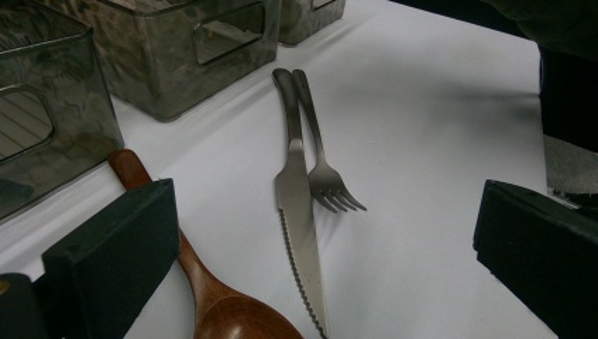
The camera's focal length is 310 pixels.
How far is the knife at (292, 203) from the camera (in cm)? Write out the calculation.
True span ≈ 2.0 cm
Edge pixels: (279, 205), (311, 201)
Span in pixels = √((311 − 279)² + (205 − 201)²) = 32 px
Distance from the camera = focal length × true span / span in pixels = 310 × 2.0 / 32 = 19.4 cm
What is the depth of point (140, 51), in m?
0.19
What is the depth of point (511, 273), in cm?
7.2
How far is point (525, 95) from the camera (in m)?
0.34
